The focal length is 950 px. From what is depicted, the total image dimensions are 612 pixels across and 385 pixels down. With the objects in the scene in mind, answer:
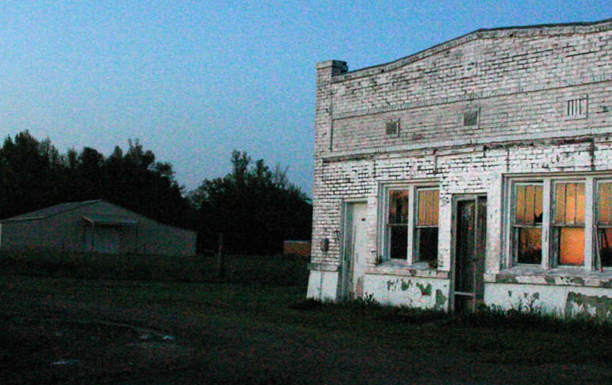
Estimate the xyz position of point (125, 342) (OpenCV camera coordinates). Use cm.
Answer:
(-248, 208, 1332)

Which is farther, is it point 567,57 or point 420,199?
point 420,199

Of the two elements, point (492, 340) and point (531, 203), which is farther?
point (531, 203)

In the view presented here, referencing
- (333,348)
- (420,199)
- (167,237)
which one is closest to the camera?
(333,348)

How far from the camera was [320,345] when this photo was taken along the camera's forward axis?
1332cm

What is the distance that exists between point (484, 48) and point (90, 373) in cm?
1025

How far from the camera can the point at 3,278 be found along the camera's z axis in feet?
96.8

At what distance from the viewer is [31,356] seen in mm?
11597

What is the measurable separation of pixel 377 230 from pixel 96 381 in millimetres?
10622

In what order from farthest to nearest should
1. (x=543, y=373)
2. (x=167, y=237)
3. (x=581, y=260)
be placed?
(x=167, y=237), (x=581, y=260), (x=543, y=373)

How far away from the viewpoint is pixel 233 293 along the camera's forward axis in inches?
989

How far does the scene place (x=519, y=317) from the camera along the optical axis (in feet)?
52.0

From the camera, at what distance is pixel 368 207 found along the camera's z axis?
789 inches

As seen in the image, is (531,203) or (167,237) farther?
(167,237)

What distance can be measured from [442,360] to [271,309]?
8.13m

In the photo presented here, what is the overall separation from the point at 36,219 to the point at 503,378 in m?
56.2

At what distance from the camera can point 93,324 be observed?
1579 cm

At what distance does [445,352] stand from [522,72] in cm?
616

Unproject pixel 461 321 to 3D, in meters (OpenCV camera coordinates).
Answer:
(2.72, 2.26, 16.55)

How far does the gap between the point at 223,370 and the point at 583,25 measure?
893cm

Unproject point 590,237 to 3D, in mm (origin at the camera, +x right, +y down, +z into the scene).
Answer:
(4667, 732, 15375)

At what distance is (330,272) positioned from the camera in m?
20.8

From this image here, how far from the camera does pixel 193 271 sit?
38.1 metres
